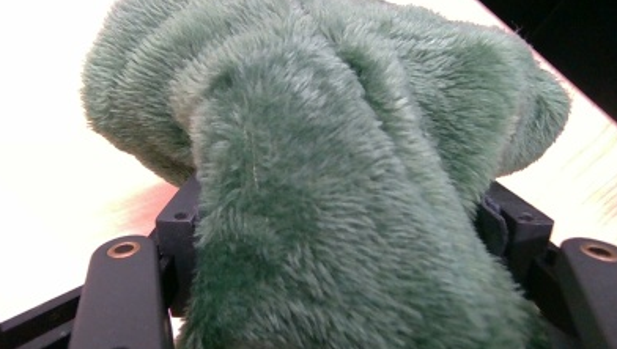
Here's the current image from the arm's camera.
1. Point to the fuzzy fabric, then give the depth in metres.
(337, 186), 0.067 m
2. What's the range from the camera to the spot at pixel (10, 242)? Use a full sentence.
Seen from the camera, the spot at pixel (10, 242) lies at a depth of 0.135 m.
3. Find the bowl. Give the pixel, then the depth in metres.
I can't answer that: there isn't a bowl in the photo.
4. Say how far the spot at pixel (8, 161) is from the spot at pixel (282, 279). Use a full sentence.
Measured in 3D, the distance from the spot at pixel (8, 161) to the spot at pixel (282, 279) is 0.163 m.
